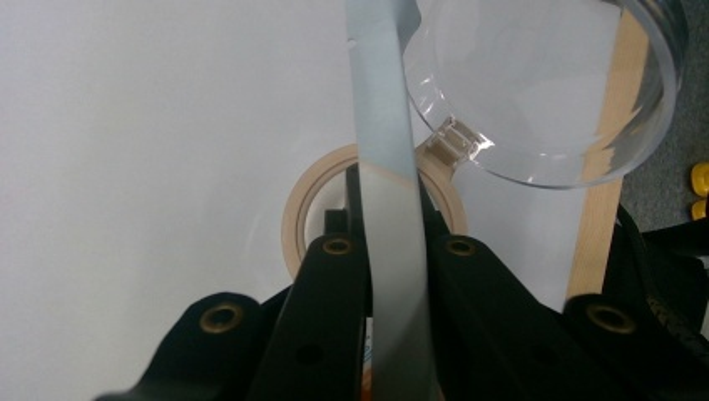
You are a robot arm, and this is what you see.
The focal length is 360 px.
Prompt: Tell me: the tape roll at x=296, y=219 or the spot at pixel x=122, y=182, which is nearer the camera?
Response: the tape roll at x=296, y=219

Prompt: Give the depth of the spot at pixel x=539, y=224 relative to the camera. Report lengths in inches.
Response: 10.0 in

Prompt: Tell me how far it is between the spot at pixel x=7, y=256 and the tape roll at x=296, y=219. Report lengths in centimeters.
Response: 22.4 cm

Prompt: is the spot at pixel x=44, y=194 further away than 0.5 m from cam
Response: no

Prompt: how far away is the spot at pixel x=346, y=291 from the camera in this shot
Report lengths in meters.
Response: 0.066 m

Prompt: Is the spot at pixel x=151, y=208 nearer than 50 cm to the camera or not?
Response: yes

